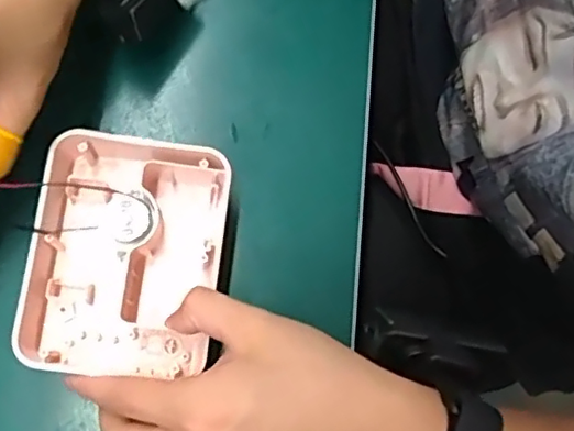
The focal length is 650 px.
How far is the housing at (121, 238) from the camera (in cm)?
36.0
